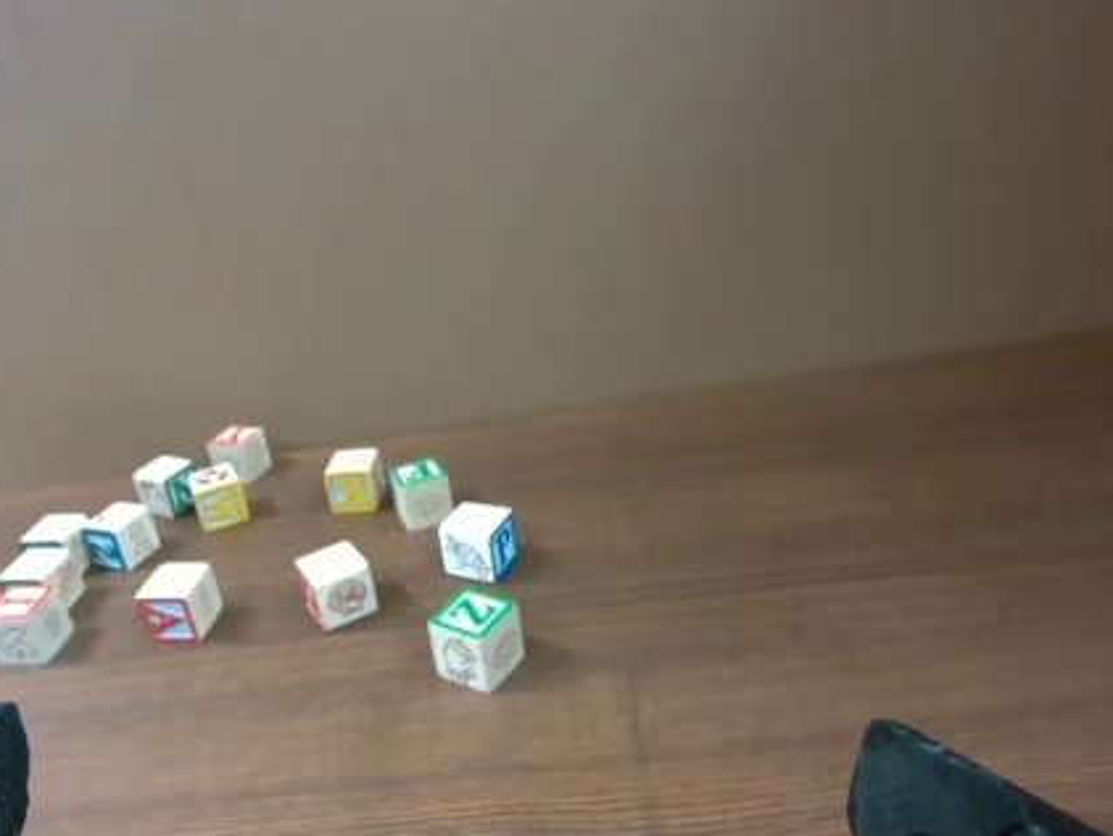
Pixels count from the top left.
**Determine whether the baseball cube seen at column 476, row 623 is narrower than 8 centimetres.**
yes

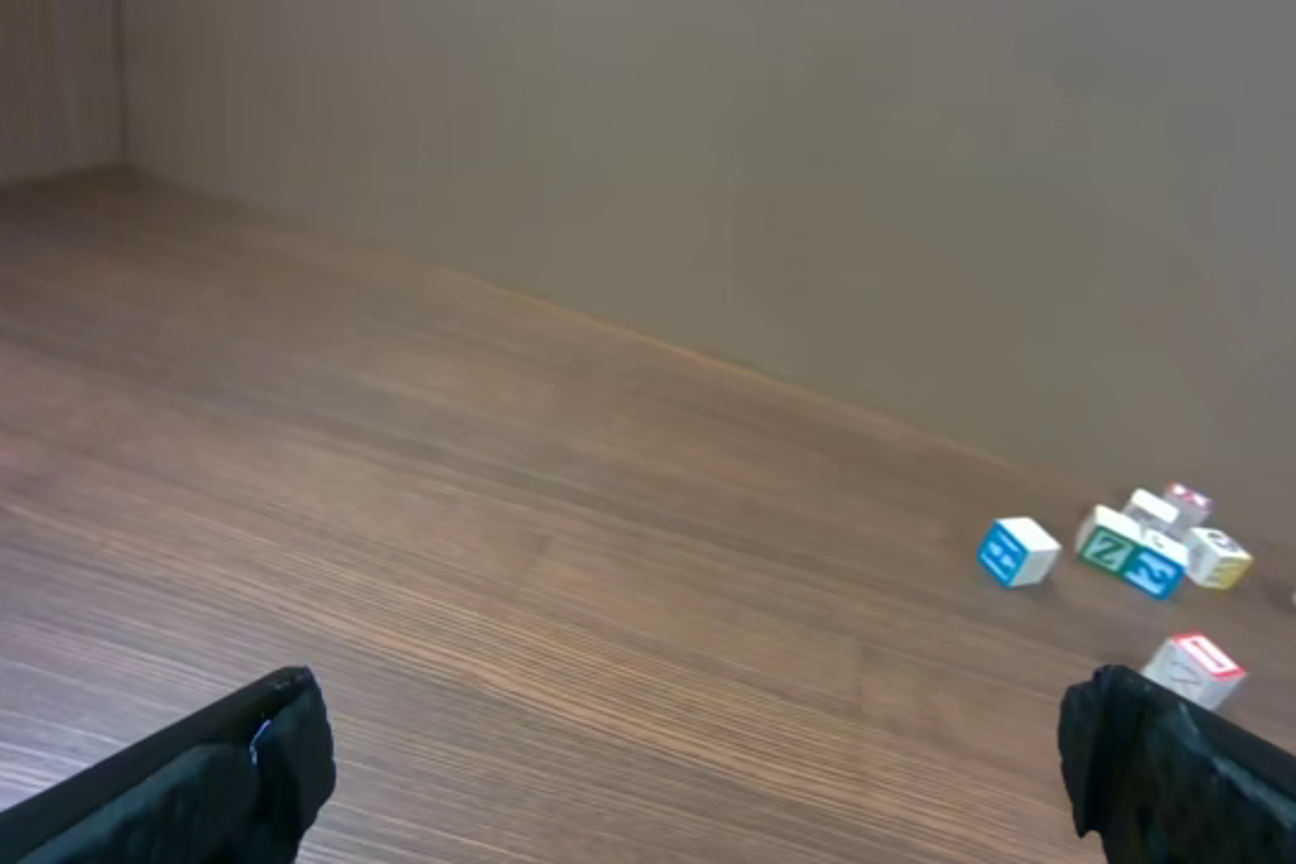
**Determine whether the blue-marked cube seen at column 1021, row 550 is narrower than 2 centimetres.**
no

